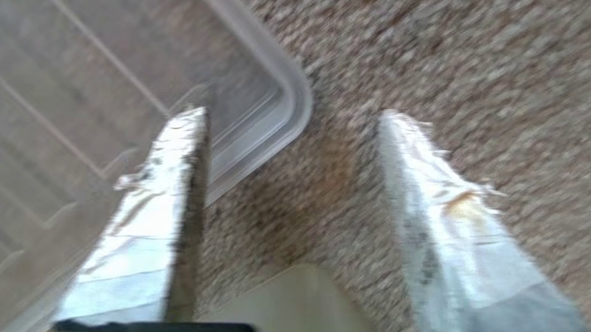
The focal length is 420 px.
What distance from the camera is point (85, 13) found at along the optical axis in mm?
125

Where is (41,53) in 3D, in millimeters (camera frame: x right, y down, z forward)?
(-83, -37, 129)

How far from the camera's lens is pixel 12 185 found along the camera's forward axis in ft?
0.483

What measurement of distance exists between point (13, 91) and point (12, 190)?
39 mm

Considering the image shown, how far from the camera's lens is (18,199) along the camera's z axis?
14.9cm

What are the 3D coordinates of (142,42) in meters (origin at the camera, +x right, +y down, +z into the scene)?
(-0.049, -0.039, 0.129)

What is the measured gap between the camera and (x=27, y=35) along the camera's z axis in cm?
12.6

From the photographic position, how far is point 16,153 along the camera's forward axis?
0.142 meters

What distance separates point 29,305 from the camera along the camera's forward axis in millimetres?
169

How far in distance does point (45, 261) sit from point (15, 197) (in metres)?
0.029

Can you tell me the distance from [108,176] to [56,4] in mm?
60

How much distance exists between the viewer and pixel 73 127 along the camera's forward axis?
5.50 inches

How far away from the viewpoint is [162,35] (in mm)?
128

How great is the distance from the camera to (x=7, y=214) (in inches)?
5.98

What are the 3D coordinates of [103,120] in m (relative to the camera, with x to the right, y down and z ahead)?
(-0.066, -0.016, 0.139)

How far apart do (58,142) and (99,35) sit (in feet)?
0.138

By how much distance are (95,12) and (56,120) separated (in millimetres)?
41
